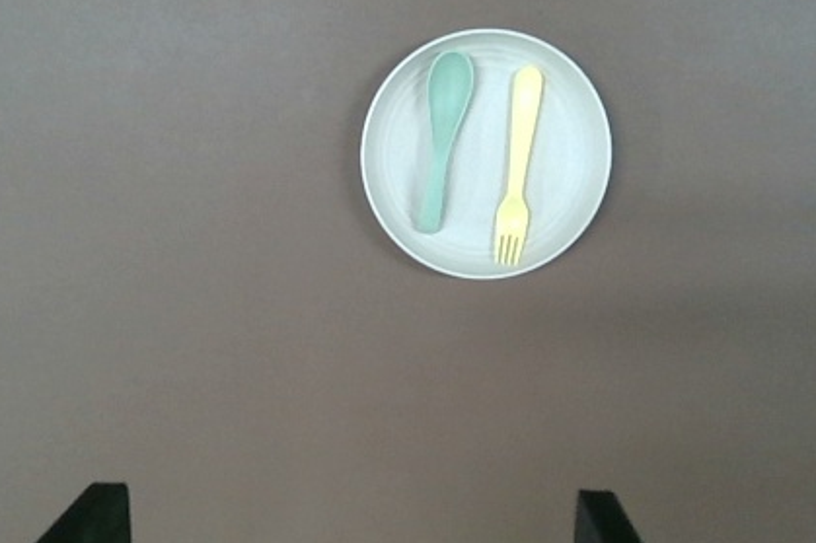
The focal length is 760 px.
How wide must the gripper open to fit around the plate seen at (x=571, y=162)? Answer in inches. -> 8.0 in wide.
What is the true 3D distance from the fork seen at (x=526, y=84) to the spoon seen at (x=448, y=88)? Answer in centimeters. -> I'd say 6.2 cm.
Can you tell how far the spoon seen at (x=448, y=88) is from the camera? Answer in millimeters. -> 607 mm, roughly.
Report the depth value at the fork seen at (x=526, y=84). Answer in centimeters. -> Somewhere near 60.5 cm.
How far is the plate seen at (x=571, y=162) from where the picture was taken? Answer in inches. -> 24.5 in, roughly.
